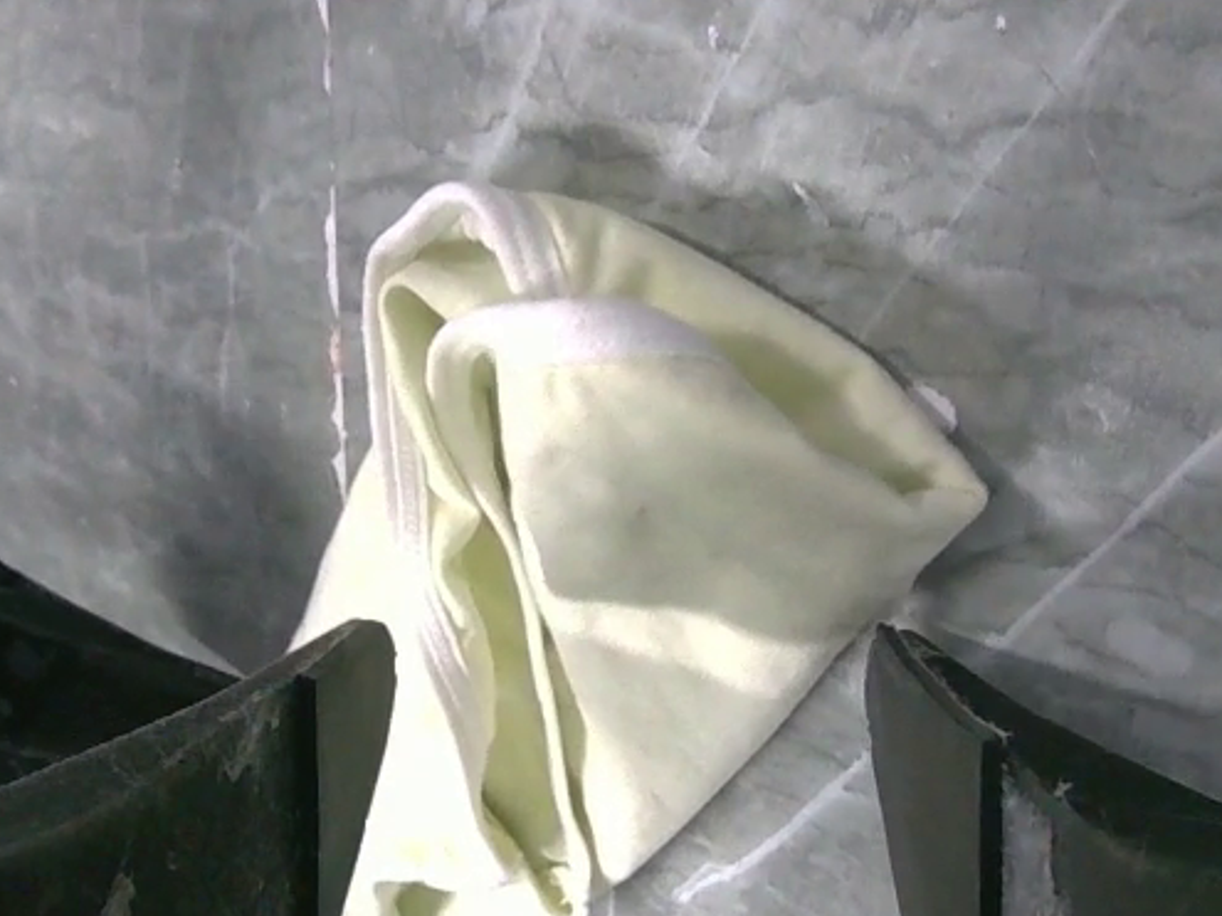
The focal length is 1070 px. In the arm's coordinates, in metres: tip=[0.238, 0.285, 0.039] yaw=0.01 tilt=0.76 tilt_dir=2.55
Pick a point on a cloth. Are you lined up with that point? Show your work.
Cloth: pixel (662, 495)
Going straight down, the gripper lands at: (668, 623)
Offset right in the picture ≈ 0.003 m
Offset up in the picture ≈ 0.024 m
Picture right, in the arm's axes = (cos(yaw), sin(yaw)) = (cos(0.01), sin(0.01)) = (1.000, 0.010)
Picture up, in the arm's axes = (-sin(yaw), cos(yaw)) = (-0.010, 1.000)
Move = offset right * picture right + offset up * picture up = 0.003 * (1.000, 0.010) + 0.024 * (-0.010, 1.000) = (0.003, 0.024) m
Goal = tip + move = (0.238, 0.285) + (0.003, 0.024) = (0.241, 0.309) m
Distance to move = sqrt(0.003^2 + 0.024^2) = 0.024 m
Lined up (within 0.02 m)? 0.024 >= 0.02, so no
